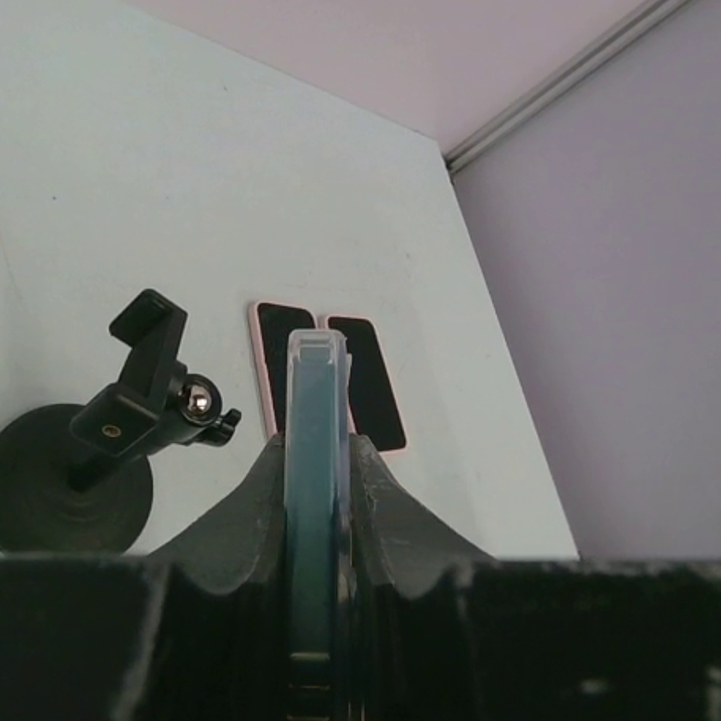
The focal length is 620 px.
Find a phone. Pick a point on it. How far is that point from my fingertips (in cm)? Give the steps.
Where the fingertips would meet: at (321, 438), depth: about 14.9 cm
Phone: at (371, 390), depth: about 63.1 cm
Ahead = object depth - fingertip depth = 63.1 - 14.9 = 48.2 cm
Right of the fingertips: about 4.5 cm
Down from the fingertips: about 0.8 cm
Straight-line distance = sqrt(ahead^2 + right^2 + down^2) = sqrt(48.2^2 + 4.5^2 + 0.8^2) = 48.4 cm
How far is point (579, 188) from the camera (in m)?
0.889
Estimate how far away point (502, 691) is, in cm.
3.0
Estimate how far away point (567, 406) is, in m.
0.900
